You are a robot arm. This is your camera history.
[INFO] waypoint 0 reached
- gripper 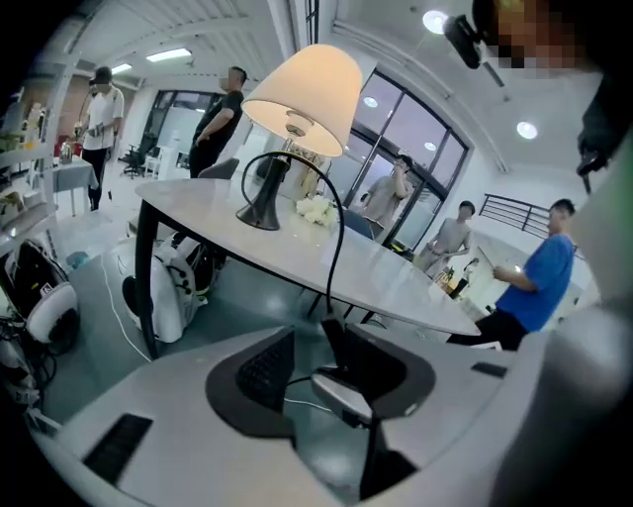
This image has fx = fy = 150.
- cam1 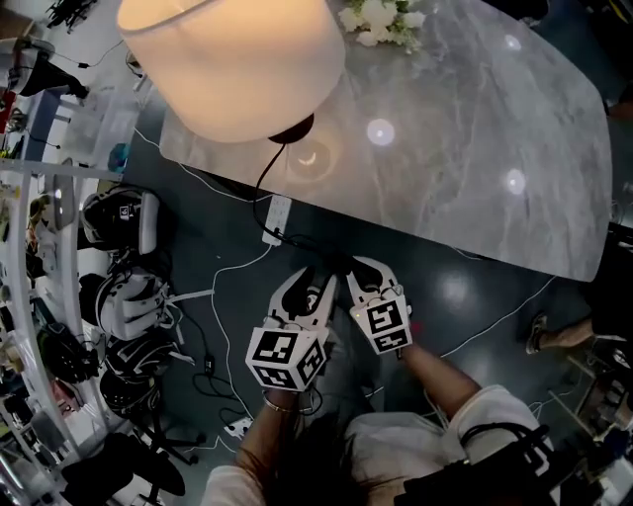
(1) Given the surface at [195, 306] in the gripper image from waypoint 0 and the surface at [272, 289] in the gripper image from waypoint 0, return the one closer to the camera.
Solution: surface at [195, 306] in the gripper image from waypoint 0
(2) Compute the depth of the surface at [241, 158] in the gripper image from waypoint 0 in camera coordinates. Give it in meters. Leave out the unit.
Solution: 2.364
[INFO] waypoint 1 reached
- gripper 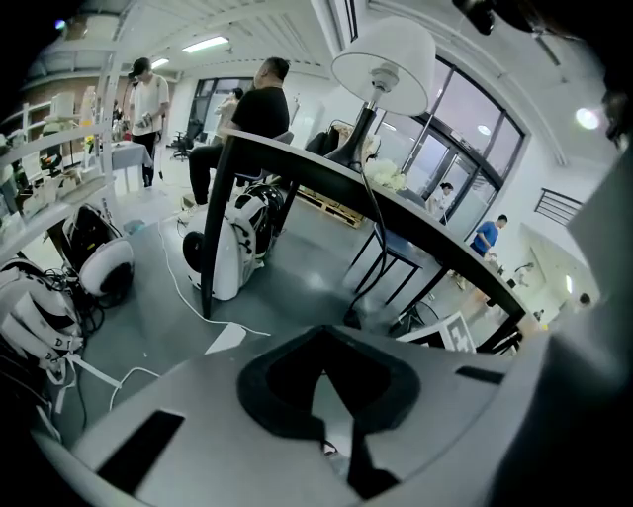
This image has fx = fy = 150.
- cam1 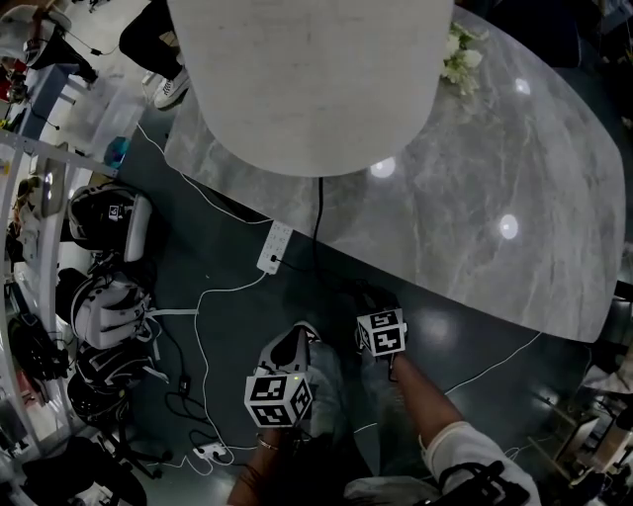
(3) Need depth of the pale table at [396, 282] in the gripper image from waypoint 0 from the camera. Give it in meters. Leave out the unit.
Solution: 0.371
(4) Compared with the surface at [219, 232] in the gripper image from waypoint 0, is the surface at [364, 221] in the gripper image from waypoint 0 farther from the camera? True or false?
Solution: True.
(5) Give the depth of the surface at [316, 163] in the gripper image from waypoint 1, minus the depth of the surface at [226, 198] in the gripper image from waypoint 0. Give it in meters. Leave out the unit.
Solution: -0.140
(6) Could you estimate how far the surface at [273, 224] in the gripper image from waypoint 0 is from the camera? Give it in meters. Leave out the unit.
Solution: 0.295
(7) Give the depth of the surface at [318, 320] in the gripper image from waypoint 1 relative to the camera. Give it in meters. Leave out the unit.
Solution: 0.797
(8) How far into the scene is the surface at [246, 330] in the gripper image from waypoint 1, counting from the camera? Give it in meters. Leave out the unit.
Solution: 0.599
